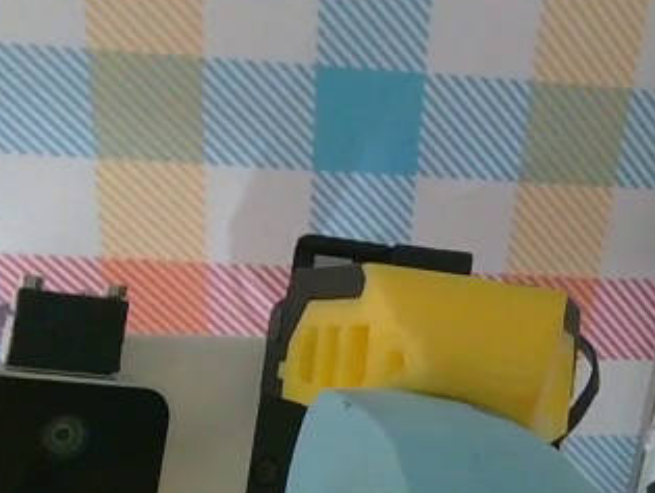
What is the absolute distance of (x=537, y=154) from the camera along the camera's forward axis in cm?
67.8

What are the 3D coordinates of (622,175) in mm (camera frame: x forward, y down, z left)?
(683, -62, -256)

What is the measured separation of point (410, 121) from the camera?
669 millimetres

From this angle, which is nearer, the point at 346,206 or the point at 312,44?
the point at 312,44

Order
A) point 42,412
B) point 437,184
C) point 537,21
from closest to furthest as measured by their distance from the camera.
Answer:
1. point 42,412
2. point 537,21
3. point 437,184

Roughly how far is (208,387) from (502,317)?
90 mm

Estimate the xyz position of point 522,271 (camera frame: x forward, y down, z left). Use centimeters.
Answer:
(71.8, 2.2, -17.5)

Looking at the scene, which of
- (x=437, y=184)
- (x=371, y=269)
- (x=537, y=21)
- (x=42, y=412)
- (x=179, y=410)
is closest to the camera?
(x=371, y=269)

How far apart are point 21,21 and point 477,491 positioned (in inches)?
25.62

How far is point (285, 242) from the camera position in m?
0.712

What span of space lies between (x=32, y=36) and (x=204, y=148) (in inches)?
5.91

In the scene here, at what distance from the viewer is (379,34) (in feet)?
2.113

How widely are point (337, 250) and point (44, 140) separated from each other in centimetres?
54.4

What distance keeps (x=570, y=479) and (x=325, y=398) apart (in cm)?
3.5

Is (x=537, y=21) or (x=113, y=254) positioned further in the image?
(x=113, y=254)

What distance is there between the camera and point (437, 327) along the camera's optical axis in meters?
0.119

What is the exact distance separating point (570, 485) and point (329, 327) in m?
0.067

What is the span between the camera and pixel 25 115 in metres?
0.679

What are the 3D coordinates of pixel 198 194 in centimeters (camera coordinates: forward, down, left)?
(69.8, -4.3, 10.4)

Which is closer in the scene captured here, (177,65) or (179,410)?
(179,410)

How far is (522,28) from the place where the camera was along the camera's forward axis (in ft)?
2.095

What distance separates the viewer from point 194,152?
685 mm

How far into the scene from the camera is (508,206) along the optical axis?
695 millimetres
